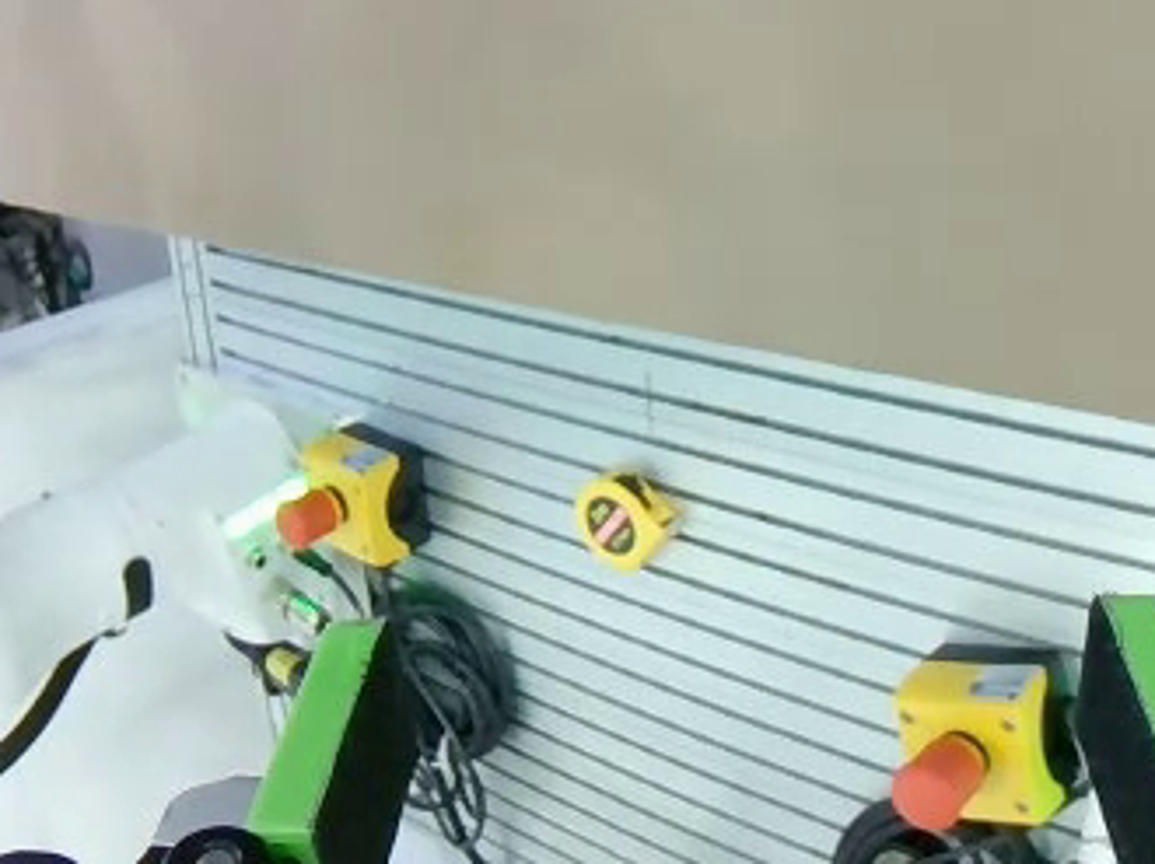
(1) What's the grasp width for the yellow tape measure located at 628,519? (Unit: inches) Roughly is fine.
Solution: 2 inches
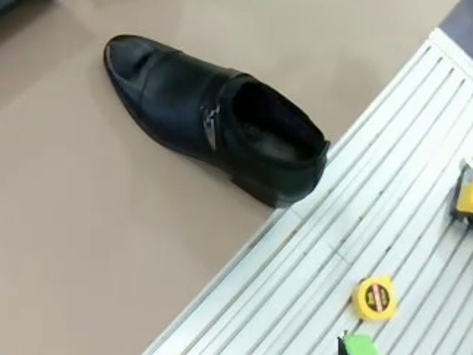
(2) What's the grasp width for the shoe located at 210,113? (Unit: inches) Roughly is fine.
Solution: 4 inches
